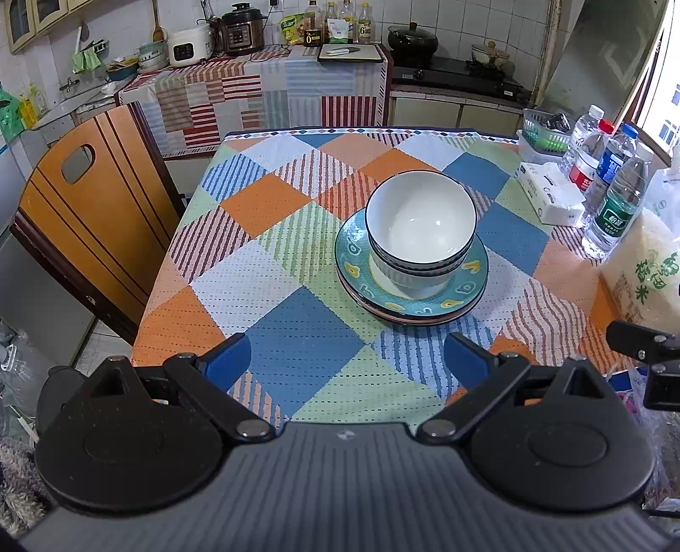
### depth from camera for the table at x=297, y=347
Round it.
That's 0.36 m.

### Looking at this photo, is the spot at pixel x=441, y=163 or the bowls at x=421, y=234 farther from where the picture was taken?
The spot at pixel x=441, y=163 is deeper.

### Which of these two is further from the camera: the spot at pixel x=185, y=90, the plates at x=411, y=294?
Farther: the spot at pixel x=185, y=90

